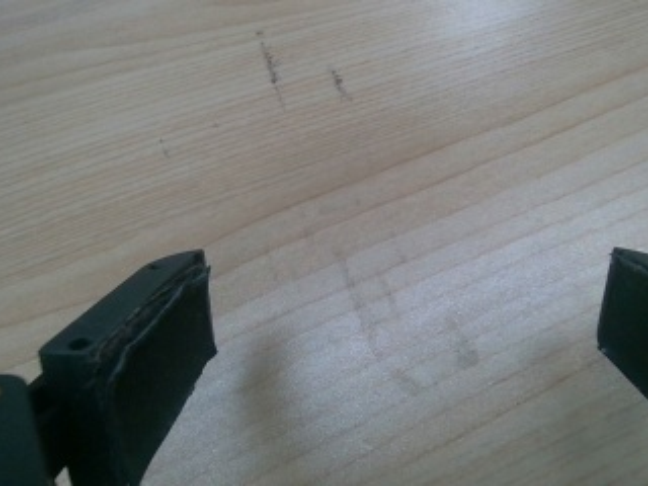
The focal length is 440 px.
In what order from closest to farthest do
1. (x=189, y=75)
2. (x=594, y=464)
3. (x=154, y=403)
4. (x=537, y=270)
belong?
(x=154, y=403) < (x=594, y=464) < (x=537, y=270) < (x=189, y=75)

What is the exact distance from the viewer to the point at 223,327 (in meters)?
0.122

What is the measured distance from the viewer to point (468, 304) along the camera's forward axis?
0.376 feet

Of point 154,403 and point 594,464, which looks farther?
point 594,464

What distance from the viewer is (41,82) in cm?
17.6

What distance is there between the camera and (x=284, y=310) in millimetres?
121

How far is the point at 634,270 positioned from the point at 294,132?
0.108 m

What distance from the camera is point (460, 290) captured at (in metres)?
0.116

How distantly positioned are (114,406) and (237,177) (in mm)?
92

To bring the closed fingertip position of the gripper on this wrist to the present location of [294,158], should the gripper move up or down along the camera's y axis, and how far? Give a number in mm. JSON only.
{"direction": "up", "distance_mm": 35}

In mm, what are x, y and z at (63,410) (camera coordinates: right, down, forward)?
(-34, 22, 60)

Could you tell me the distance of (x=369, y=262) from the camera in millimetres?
124

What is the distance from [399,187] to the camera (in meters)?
0.133

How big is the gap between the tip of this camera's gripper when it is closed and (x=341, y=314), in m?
0.019

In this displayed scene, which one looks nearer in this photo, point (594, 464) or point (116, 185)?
point (594, 464)

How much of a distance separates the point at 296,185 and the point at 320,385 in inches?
2.40

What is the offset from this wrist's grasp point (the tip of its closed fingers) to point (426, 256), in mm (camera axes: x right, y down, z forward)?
(11, -4, 10)

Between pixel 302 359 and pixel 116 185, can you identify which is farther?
pixel 116 185

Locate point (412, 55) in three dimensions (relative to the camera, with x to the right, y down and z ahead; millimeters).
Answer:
(32, -68, 156)

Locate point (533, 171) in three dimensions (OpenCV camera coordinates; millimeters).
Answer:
(64, -22, 129)

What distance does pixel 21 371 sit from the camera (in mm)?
126

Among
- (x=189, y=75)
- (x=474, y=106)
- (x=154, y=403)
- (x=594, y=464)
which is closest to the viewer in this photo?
(x=154, y=403)

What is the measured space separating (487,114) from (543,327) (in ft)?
0.233

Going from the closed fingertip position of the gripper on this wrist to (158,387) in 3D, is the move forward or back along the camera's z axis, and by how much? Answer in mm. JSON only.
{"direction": "back", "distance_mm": 39}

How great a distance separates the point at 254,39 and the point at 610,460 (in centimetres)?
17.4

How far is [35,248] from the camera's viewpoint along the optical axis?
143mm

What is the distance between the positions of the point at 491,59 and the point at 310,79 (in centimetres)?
6.4
